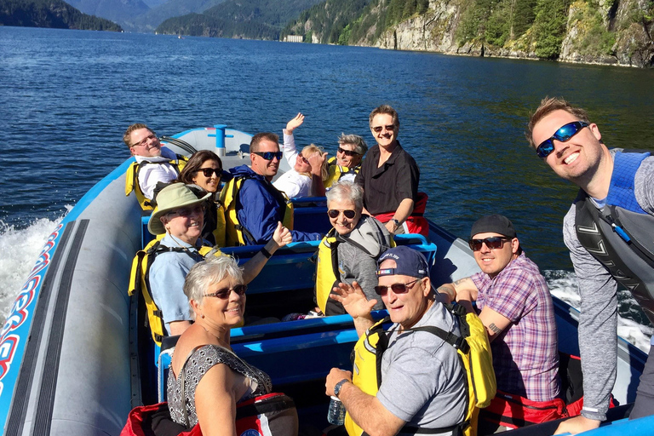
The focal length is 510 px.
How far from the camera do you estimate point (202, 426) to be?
210 cm

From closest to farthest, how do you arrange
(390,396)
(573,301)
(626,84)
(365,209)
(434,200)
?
(390,396), (365,209), (573,301), (434,200), (626,84)

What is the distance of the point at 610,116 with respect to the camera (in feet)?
81.5

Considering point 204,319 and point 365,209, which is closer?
point 204,319

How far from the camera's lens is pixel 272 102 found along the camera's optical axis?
28.6m

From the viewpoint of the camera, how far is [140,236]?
219 inches

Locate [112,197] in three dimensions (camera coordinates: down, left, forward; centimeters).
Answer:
(-24, 245, 582)

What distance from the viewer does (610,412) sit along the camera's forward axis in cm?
259

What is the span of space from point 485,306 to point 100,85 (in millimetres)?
32678

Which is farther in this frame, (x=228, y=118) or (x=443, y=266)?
(x=228, y=118)

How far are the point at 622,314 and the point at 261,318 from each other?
17.9 ft

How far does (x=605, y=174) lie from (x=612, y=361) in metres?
0.89

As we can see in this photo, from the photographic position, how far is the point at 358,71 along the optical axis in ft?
171

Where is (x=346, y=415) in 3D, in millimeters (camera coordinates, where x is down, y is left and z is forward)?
(1015, -99, 2619)

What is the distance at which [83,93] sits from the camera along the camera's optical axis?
26.7 m

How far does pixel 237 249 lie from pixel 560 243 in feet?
27.6

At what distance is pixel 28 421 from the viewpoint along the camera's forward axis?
267 cm

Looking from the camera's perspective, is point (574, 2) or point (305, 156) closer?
point (305, 156)

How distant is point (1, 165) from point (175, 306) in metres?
13.4

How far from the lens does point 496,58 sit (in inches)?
2773

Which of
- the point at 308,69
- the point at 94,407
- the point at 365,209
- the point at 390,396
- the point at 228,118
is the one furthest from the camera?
the point at 308,69

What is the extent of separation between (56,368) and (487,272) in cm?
265

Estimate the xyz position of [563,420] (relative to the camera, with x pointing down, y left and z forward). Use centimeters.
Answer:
(97, -113, 243)
